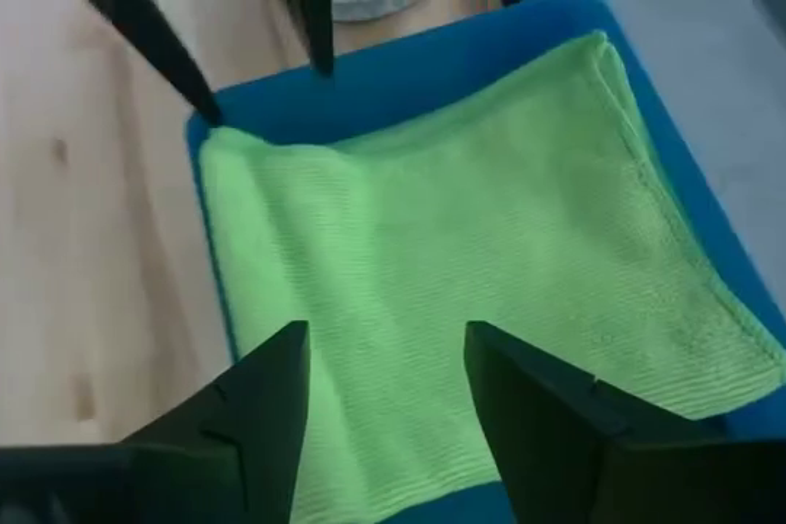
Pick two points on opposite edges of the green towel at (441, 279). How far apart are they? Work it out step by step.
Real size ~ 16.6 cm
Endpoints: (237, 344), (676, 206)
Size in the image = sqrt((676 - 237)**2 + (344 - 206)**2) = 460 px
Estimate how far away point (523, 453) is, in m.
0.081
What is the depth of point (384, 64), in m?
0.206
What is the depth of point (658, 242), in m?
0.174
